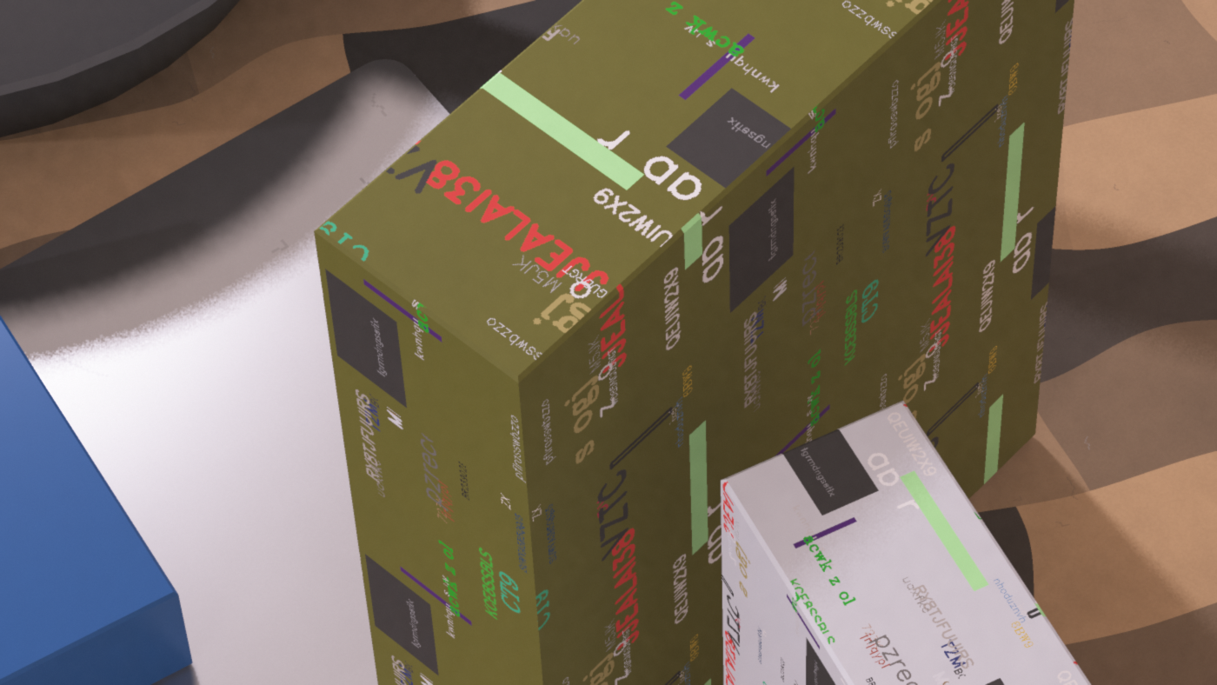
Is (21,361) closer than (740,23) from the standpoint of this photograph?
No

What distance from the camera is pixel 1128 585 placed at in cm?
101.5

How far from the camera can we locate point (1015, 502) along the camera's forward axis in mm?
1030

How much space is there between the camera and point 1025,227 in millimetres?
959

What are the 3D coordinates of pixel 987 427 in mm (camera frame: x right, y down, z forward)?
(88, 20, 1012)

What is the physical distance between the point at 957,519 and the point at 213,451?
0.910 feet

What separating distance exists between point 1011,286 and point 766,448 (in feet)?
0.287

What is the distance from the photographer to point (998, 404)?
100.8 centimetres

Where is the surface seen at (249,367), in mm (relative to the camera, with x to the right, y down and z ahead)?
(-87, 6, 1058)

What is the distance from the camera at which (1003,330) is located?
98.4 cm

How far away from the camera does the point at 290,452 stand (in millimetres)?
1043

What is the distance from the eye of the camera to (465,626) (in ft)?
2.966

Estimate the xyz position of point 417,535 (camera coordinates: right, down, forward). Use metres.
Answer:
(-0.039, 0.039, 0.890)

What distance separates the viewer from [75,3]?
1.122 meters

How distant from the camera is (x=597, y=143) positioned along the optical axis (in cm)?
83.7

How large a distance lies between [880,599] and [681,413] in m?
0.080

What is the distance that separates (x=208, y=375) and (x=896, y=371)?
7.61 inches

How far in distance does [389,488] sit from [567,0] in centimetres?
26.7

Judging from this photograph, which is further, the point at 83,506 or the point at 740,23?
the point at 83,506

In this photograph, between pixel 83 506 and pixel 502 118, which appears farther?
pixel 83 506

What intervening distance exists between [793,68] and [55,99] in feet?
0.940
